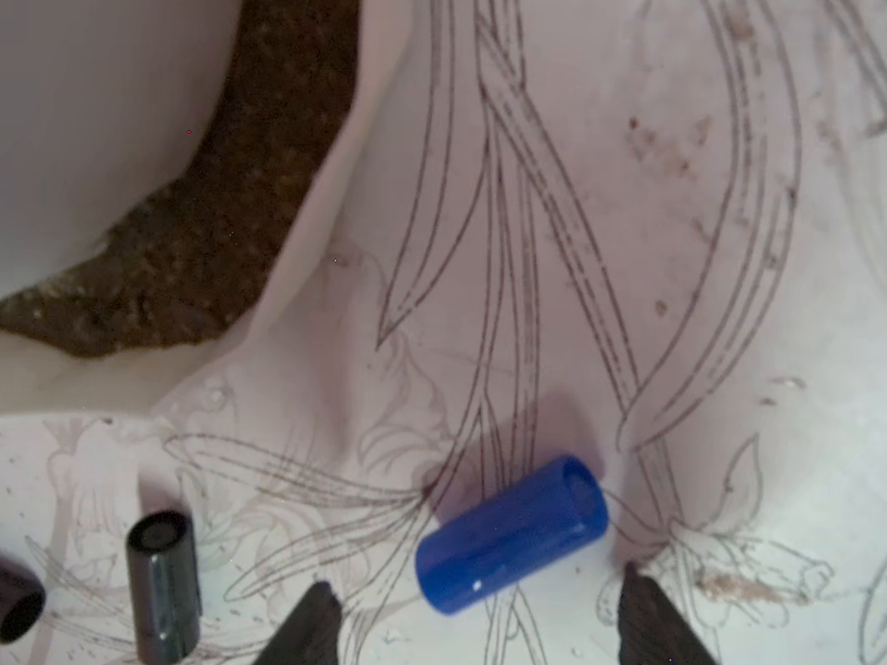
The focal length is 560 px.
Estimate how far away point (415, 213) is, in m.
0.089
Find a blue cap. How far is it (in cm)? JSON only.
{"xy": [513, 532], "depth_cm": 9.5}
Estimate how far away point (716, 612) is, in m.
0.100
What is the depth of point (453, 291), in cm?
9.2
